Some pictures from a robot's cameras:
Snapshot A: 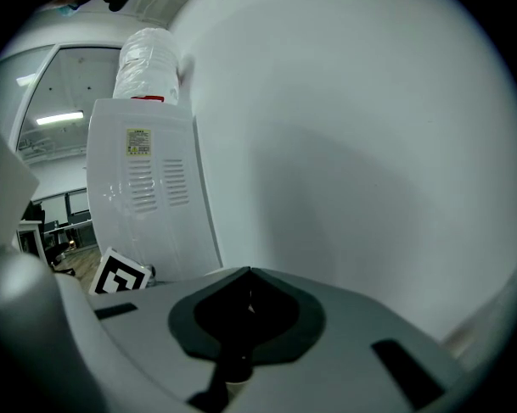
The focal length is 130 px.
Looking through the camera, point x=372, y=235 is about 0.126 m away.
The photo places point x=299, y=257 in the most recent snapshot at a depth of 0.198 m.
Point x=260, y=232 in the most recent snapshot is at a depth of 0.238 m.
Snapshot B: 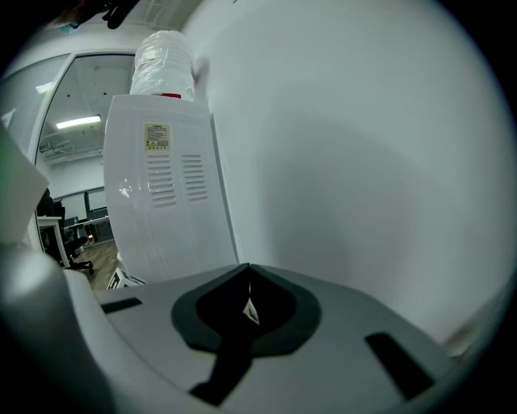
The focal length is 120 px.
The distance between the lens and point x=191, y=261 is 0.260 m.
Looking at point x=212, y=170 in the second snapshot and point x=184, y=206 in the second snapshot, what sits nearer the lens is point x=184, y=206 in the second snapshot.
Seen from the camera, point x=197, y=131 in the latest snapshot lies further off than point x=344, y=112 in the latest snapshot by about 0.157 m.
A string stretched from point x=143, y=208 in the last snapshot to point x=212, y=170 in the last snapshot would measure 0.181 m.
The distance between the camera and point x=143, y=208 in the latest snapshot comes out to 0.194 m.
